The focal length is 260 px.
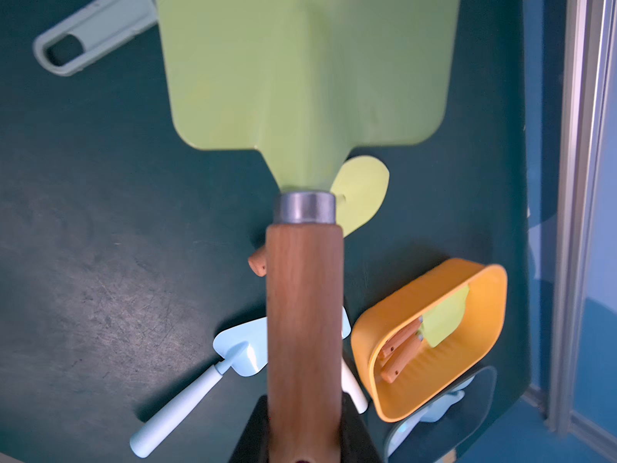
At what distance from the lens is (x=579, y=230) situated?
1.308 ft

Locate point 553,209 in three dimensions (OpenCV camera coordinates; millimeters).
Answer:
(398, -33, 429)

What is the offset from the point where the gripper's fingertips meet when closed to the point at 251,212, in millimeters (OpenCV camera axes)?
(-56, -73, 170)

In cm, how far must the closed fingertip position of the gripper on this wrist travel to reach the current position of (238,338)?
21.1

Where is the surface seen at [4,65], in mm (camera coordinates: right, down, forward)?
(-197, -101, 169)

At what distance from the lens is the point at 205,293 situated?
0.27 metres

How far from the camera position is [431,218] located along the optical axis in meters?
0.37

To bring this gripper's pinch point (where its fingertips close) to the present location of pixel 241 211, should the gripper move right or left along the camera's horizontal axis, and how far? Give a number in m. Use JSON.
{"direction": "left", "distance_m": 0.066}

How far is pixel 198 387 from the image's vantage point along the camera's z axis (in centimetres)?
27.5

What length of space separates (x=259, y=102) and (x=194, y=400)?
308mm

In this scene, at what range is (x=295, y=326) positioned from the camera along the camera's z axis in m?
0.07

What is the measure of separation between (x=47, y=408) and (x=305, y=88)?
35.4 cm

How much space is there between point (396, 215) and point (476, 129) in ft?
0.51

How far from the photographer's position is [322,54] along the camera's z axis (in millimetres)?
69

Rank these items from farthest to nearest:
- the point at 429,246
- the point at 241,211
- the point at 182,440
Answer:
the point at 429,246
the point at 182,440
the point at 241,211

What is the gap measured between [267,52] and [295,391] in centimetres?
8.4

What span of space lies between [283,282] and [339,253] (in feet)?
0.06

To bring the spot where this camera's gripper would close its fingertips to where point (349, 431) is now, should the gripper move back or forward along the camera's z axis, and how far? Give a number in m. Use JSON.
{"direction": "back", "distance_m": 0.023}

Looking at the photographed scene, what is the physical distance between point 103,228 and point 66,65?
0.363ft

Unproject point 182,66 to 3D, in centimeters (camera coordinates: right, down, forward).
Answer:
(-3.4, -4.1, 7.1)

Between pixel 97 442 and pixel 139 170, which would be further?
pixel 97 442

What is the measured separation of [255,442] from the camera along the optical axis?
0.219 feet

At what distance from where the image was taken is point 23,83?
175 mm

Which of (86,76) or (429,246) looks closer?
(86,76)

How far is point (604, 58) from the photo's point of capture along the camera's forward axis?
12.24 inches

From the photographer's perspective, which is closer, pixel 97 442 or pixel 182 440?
pixel 97 442

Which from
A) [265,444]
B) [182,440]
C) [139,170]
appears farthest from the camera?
[182,440]
